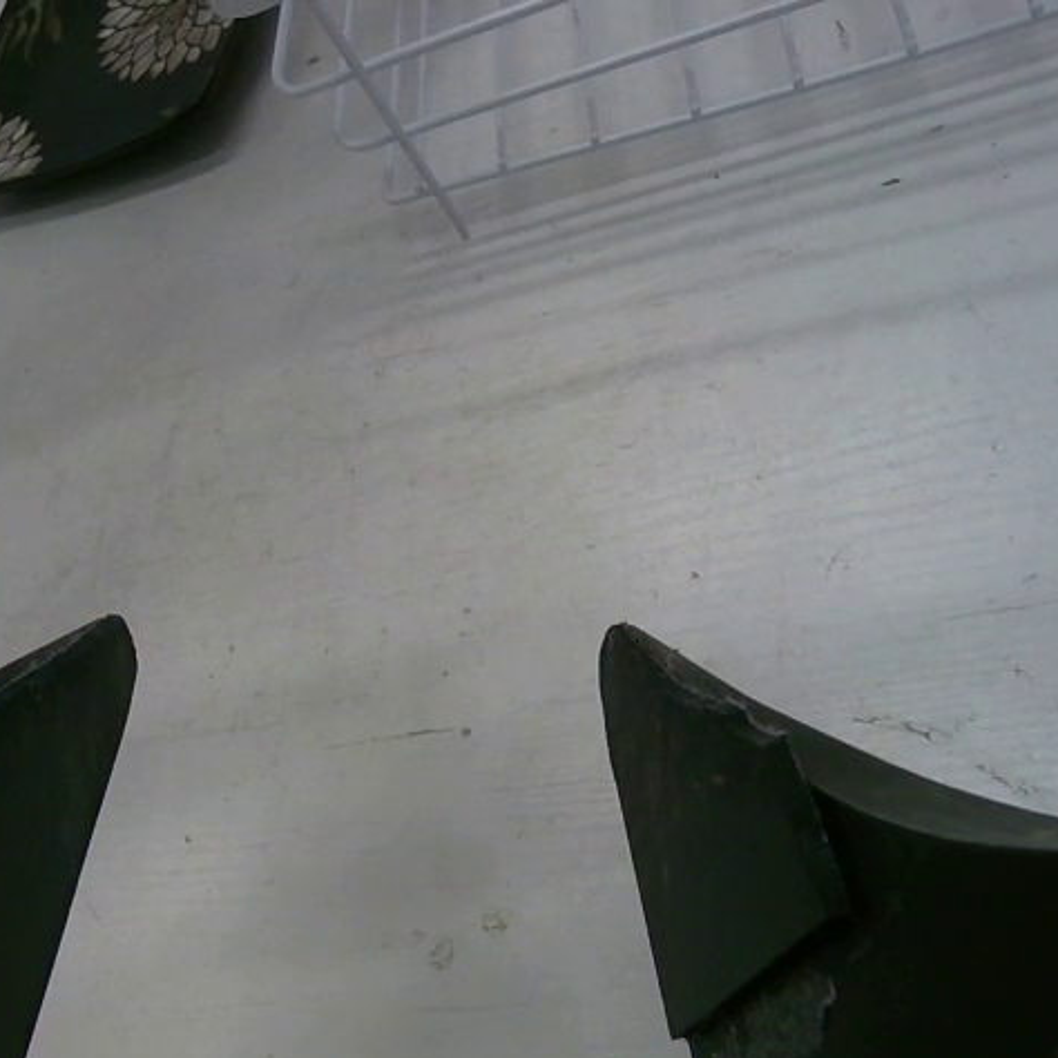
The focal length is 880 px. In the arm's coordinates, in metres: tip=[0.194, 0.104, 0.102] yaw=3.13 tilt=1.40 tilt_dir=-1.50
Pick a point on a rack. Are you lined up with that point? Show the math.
Rack: pixel (655, 72)
Spot straight below the gripper: (528, 770)
Error right in the image: about 0.065 m
Error up in the image: about 0.244 m
Image right, in the arm's axes = (cos(yaw), sin(yaw)) = (cos(3.13), sin(3.13)) = (-1.000, 0.012)
Image up, in the arm's axes = (-sin(yaw), cos(yaw)) = (-0.012, -1.000)
Move = error right * image right + error up * image up = 0.065 * (-1.000, 0.012) + 0.244 * (-0.012, -1.000) = (-0.068, -0.243) m
New position = tip + move = (0.194, 0.104) + (-0.068, -0.243) = (0.126, -0.139) m
Distance to move = sqrt((-0.068)^2 + (-0.243)^2) = 0.252 m
Lined up (within 0.02 m)? 0.252 >= 0.02, so no
